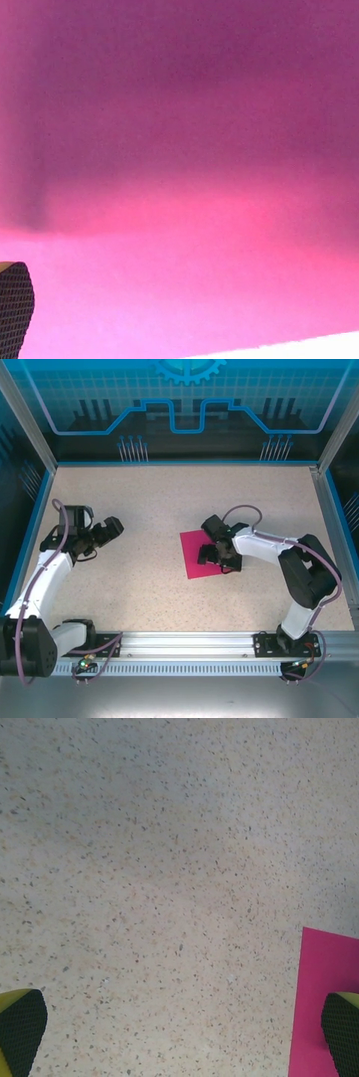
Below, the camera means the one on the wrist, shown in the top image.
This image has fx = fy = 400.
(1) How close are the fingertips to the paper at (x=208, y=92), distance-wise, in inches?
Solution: Approx. 2 in
